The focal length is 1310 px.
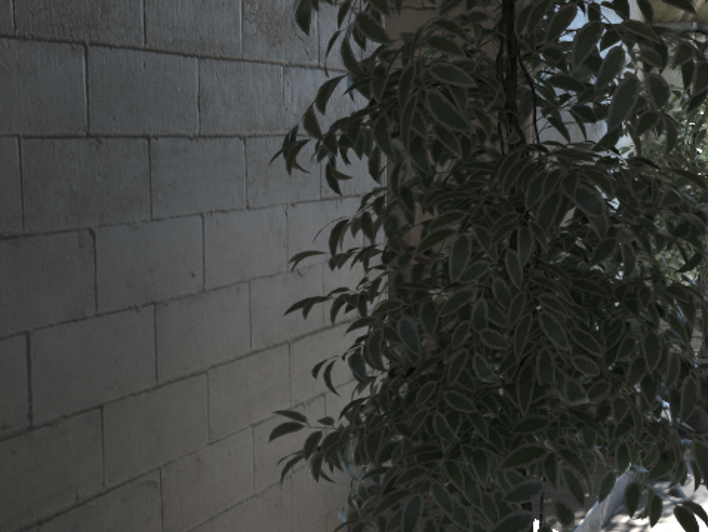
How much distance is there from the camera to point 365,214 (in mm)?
1929

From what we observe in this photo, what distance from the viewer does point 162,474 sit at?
2.19 m

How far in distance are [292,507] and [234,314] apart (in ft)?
1.58

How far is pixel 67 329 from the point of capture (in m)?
1.94

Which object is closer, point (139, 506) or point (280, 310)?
point (139, 506)

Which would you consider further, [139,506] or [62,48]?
[139,506]

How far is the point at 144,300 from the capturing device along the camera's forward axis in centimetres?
213

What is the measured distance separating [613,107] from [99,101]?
2.57 feet

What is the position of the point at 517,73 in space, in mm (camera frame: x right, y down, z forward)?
(260, -305, 2091)

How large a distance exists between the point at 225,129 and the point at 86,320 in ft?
1.77

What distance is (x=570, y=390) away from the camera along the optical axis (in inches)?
70.3

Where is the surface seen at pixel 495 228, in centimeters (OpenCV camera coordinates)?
(19, -5, 175)

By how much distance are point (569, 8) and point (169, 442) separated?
0.98 metres

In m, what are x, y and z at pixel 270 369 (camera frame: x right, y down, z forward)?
(-0.16, 0.20, 2.56)

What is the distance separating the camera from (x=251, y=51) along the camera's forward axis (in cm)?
246

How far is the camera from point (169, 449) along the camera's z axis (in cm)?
221

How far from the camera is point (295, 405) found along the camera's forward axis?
2670mm

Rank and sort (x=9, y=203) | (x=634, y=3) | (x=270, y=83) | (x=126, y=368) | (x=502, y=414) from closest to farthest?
(x=9, y=203)
(x=502, y=414)
(x=126, y=368)
(x=270, y=83)
(x=634, y=3)

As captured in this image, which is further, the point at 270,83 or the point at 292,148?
the point at 270,83

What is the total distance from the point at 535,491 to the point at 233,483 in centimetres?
82

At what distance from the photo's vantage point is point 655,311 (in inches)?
78.3

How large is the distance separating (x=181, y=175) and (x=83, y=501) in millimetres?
580

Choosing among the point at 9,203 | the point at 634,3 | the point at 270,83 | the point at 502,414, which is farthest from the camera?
the point at 634,3
